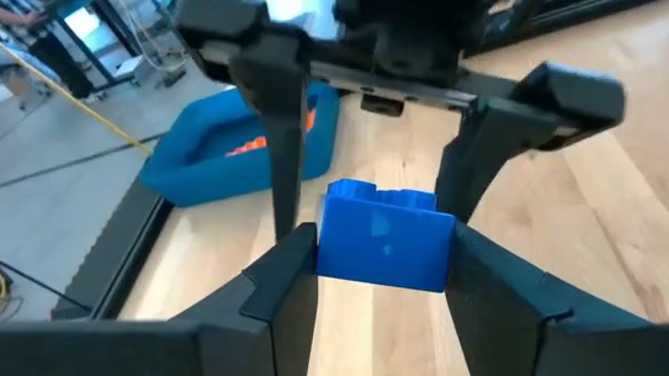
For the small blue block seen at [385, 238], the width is 3 cm.
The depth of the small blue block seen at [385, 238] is 10 cm.
